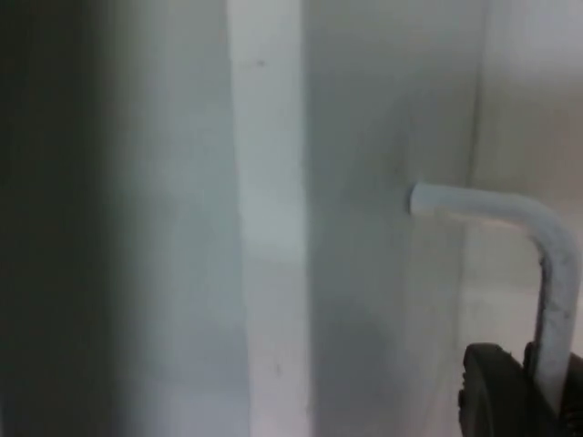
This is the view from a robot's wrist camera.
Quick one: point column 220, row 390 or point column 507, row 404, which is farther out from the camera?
Point column 220, row 390
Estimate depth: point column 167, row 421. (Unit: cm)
19.2 cm
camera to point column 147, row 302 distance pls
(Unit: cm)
18.9 cm
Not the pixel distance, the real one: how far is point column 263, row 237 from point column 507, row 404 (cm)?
4.8 cm
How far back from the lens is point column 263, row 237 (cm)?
9.5 cm
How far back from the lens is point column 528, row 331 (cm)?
15.2 cm
